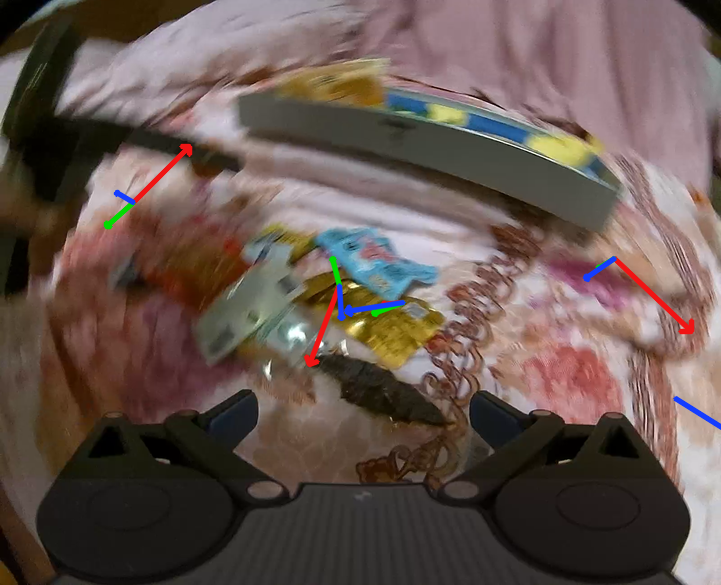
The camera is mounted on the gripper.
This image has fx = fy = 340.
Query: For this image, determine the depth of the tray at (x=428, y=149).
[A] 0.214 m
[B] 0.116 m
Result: A
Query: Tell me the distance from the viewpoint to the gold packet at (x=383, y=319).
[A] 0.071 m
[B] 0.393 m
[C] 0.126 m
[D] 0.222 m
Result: D
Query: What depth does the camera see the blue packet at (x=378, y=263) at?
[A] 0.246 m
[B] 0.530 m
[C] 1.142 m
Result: A
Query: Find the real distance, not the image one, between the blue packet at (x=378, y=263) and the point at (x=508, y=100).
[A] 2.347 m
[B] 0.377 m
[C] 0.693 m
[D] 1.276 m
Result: C
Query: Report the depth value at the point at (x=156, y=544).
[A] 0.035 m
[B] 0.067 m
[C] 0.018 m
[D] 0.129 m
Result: A
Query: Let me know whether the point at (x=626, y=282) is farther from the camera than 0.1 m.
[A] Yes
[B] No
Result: A
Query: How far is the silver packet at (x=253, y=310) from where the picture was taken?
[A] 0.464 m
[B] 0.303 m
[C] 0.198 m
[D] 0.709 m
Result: C
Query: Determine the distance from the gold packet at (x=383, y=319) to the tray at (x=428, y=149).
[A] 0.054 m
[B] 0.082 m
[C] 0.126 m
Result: C
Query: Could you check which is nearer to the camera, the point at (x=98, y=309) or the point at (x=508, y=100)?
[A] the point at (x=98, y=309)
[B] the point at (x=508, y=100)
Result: A
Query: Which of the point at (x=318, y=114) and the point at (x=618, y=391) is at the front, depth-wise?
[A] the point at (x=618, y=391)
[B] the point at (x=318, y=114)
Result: A
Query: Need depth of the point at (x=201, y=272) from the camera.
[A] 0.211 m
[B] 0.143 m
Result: A
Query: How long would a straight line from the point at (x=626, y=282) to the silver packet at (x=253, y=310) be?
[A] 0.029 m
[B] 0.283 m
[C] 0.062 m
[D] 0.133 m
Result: B
